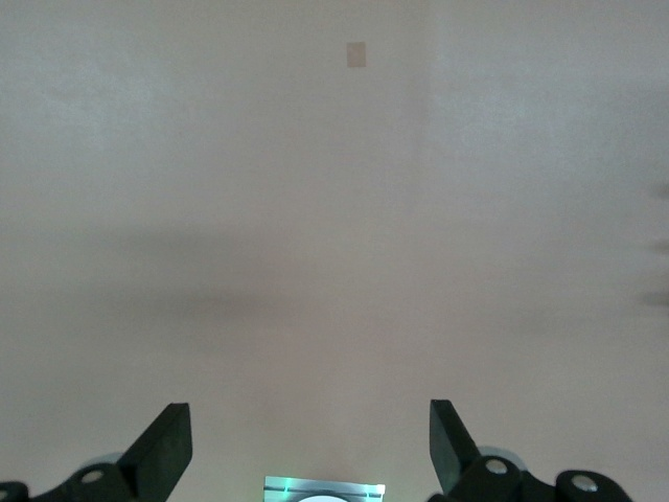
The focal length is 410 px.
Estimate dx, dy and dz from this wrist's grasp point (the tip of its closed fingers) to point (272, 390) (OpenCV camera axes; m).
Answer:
(-0.089, 0.143, 0.451)

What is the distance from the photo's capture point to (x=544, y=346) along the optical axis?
0.591 m

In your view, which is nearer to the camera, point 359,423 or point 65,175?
point 65,175

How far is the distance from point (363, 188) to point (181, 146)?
0.250 metres

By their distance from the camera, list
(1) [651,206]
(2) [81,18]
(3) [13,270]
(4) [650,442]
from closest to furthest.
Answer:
(2) [81,18] → (1) [651,206] → (3) [13,270] → (4) [650,442]

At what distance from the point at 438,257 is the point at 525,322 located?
162 millimetres

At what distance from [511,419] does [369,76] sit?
1.776 ft

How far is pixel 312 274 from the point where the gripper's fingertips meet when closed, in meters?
0.413

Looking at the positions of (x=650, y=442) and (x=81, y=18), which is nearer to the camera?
(x=81, y=18)

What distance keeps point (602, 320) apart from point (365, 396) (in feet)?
1.192

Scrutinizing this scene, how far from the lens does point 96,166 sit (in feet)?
1.799

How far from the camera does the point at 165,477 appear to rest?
0.421 feet

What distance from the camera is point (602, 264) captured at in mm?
563

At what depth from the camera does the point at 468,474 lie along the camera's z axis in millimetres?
103

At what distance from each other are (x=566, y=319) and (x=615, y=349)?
9.1 centimetres

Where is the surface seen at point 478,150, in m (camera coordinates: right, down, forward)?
(0.186, -0.139, 0.534)

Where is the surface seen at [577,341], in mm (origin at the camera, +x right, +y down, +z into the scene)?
(351, 126, 589)

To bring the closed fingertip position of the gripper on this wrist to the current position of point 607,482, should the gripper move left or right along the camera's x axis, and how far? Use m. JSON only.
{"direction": "right", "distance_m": 0.074}

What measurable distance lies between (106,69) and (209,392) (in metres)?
0.474

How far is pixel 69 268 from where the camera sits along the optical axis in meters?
0.580

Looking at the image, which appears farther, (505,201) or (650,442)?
(650,442)

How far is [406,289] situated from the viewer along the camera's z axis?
1.892ft

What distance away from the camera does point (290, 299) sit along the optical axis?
584mm

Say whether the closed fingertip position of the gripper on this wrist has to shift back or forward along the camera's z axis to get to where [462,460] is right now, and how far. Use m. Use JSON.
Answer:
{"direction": "back", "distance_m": 0.052}

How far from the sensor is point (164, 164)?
0.546 metres

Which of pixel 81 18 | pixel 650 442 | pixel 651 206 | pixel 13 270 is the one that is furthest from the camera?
pixel 650 442

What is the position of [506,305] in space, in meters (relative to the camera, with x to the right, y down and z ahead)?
(0.242, 0.072, 0.579)
